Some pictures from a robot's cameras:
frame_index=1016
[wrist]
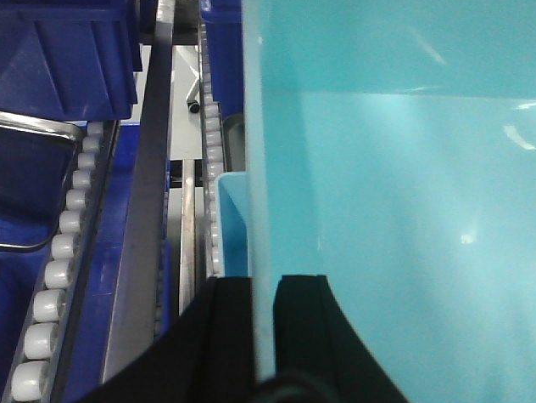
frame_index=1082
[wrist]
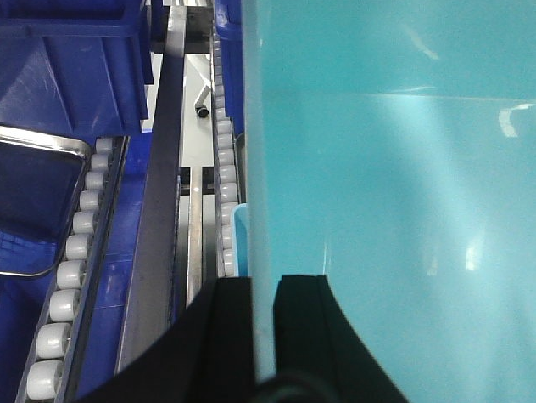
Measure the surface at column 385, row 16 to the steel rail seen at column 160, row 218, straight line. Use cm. around 32.1 cm
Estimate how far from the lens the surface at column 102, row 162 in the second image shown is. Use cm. around 60.1 cm
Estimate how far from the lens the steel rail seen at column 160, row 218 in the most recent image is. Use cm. around 46.2 cm
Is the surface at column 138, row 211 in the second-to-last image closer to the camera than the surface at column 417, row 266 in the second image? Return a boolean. false
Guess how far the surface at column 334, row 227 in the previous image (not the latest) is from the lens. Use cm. around 21.7 cm
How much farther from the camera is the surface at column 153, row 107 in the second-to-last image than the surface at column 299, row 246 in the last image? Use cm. 38.5 cm
